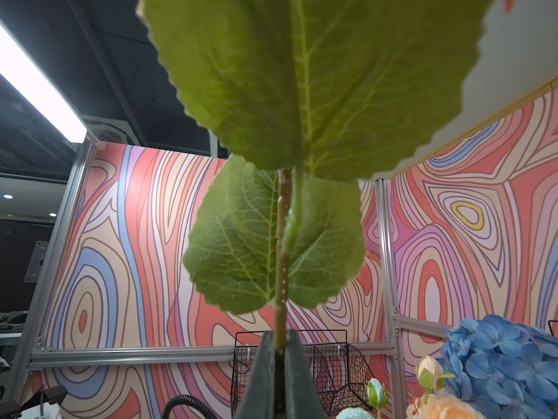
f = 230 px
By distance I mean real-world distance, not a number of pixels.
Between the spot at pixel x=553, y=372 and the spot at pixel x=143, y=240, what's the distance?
~819 millimeters

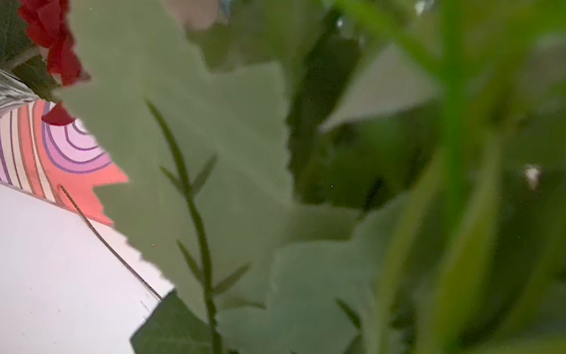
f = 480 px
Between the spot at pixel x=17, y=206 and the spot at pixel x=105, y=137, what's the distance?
~554 millimeters

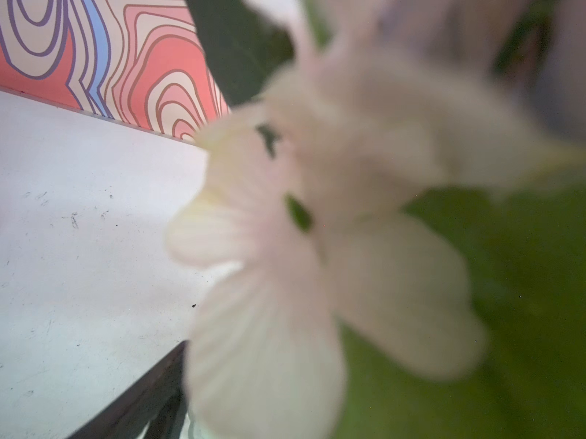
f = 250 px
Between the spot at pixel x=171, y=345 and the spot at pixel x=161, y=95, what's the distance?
~399 millimeters

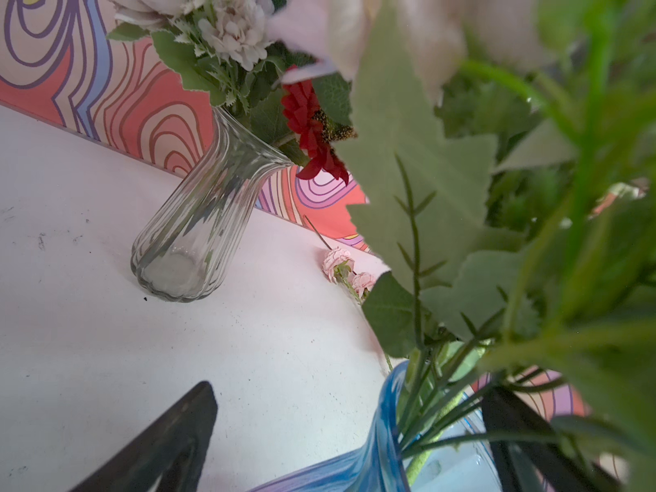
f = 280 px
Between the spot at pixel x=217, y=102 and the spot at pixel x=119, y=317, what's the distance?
~223 millimeters

